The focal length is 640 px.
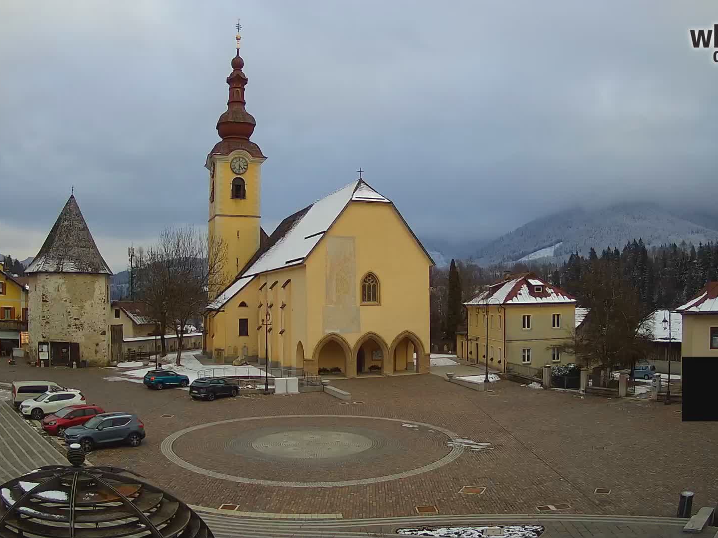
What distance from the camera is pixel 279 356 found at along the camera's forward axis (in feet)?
141

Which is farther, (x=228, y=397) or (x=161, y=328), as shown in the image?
(x=161, y=328)

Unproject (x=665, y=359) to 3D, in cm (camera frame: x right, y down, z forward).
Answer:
(2637, 778, 5589)

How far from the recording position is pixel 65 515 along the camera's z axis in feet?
22.5

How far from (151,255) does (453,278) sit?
30897 millimetres

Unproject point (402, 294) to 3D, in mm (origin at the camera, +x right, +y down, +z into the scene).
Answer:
(2836, 1644, 42079)

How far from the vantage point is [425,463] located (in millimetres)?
19036

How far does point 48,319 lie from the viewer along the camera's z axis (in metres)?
44.6

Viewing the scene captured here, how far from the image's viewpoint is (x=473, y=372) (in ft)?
142

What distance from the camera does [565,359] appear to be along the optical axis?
49984 mm

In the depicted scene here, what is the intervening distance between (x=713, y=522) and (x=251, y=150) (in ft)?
162

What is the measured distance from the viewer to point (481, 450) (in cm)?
2060

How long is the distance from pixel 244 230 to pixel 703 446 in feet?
143

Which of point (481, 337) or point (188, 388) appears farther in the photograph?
point (481, 337)

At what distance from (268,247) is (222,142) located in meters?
10.9

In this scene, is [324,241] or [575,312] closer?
[324,241]

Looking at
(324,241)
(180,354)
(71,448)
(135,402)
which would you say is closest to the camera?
(71,448)

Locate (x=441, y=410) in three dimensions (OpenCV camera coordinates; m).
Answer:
(3.58, 6.19, 28.22)

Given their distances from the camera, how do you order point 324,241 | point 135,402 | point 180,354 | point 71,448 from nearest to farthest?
point 71,448
point 135,402
point 324,241
point 180,354

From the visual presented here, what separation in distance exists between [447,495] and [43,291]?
38.0 meters

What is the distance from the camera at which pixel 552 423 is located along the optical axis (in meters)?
24.9

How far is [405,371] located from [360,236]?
953cm

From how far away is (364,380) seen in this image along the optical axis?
38.8 meters
